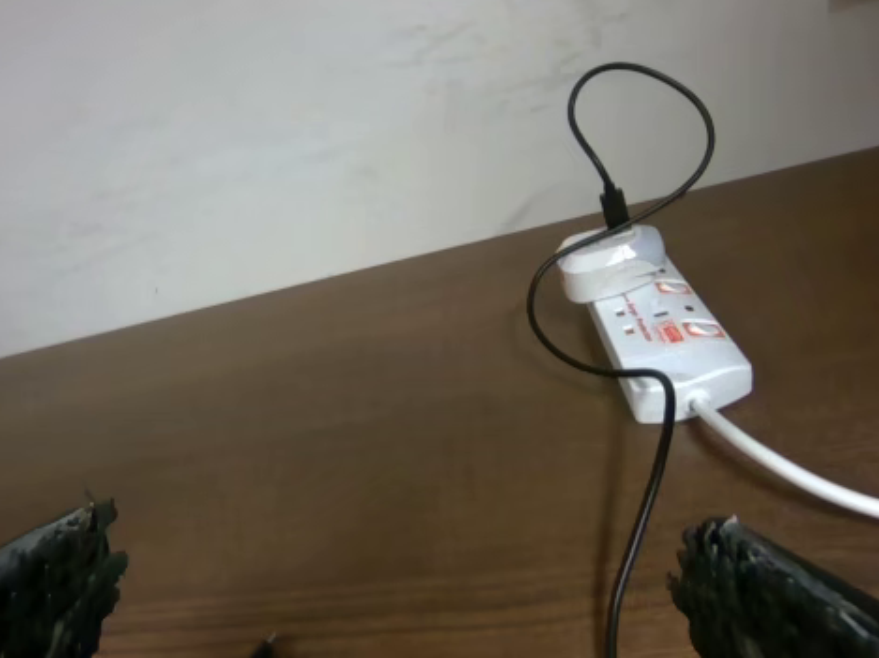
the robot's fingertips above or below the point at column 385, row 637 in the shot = above
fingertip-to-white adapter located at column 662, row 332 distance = 31 cm
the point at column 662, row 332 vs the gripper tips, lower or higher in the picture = higher
